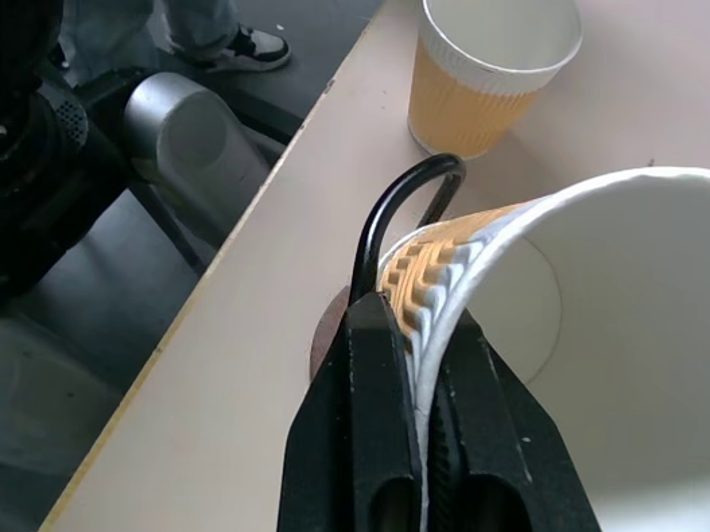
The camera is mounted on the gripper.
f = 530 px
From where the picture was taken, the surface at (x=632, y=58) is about 34.8cm away.
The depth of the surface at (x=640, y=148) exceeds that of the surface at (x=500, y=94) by 7.8cm.
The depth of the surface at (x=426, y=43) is 24.5cm.
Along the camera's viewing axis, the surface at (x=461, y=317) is 7.6cm out.
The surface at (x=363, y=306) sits 8.0cm from the camera.
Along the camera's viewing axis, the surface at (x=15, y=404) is 35.1cm out.
